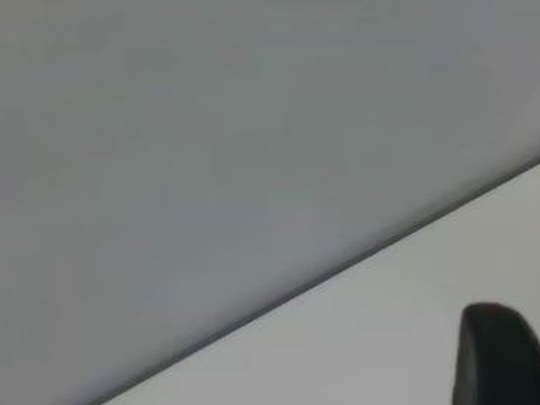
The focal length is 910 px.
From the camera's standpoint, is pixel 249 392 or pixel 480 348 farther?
pixel 249 392

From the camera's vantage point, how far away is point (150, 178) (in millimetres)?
374

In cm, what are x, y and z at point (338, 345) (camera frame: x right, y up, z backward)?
(3.6, -7.5, -47.9)

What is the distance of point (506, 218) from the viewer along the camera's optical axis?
1.732 ft

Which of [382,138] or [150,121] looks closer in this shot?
[150,121]

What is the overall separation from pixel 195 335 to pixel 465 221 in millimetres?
167

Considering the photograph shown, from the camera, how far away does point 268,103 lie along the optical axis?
382 mm

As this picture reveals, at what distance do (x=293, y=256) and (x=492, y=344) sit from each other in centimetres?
38.0

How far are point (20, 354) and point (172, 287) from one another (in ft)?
0.25

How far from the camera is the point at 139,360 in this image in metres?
0.48

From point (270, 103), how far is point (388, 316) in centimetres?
16.1

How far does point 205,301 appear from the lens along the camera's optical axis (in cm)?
47.2

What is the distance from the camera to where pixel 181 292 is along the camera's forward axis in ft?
1.48

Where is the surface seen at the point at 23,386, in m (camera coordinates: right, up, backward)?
(-0.114, -0.085, -0.433)

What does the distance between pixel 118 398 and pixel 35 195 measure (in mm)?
156

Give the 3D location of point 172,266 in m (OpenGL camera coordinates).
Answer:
(-0.046, -0.030, -0.431)

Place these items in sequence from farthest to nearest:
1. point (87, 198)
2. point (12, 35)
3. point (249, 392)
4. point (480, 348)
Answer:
point (249, 392), point (87, 198), point (12, 35), point (480, 348)

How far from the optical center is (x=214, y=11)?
12.84 inches

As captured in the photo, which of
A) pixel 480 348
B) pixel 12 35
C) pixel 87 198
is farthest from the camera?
pixel 87 198

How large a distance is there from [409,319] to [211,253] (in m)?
0.12

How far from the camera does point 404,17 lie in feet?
1.29

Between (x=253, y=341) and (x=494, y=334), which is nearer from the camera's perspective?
(x=494, y=334)

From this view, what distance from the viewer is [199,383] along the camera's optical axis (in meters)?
0.47
